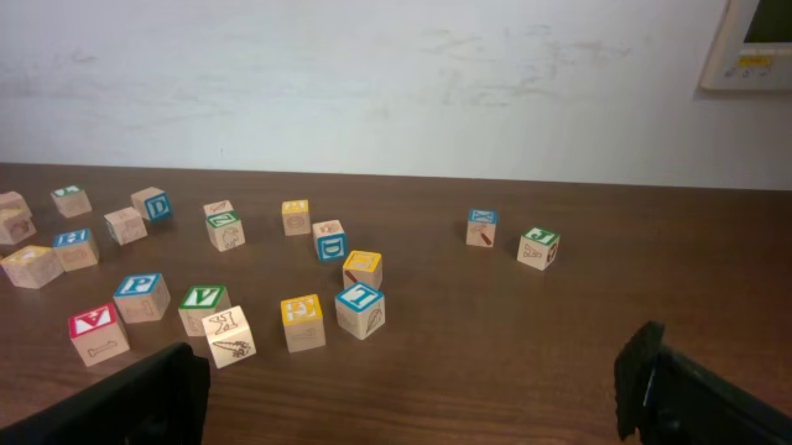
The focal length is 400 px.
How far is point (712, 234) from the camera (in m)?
0.486
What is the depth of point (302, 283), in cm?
40.6
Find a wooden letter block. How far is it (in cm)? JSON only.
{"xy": [97, 333], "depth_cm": 31.0}
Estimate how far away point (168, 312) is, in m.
0.369
